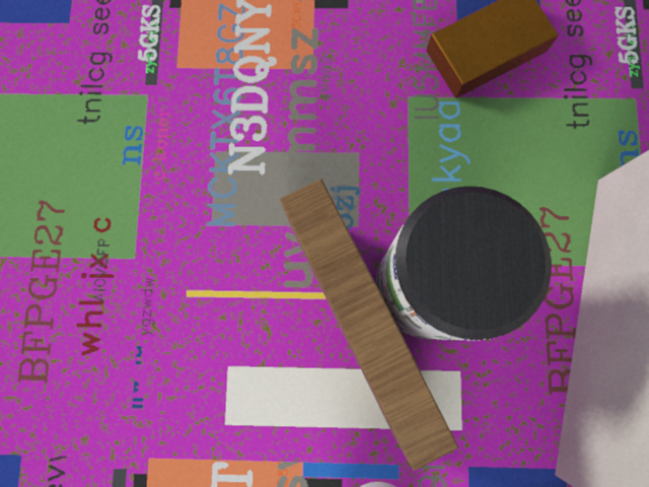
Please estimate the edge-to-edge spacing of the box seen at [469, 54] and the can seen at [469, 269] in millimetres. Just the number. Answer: 97
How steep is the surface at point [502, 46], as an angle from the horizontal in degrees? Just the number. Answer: 0
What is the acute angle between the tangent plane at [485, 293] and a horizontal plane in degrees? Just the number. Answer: 0
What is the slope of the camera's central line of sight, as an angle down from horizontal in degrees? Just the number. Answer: 80
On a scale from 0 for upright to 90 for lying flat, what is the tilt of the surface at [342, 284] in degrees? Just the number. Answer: 90
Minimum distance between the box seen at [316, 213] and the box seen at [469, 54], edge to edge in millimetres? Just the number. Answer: 122
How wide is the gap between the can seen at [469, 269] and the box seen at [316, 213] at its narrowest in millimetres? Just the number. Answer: 6
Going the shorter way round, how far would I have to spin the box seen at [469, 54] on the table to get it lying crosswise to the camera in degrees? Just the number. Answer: 28
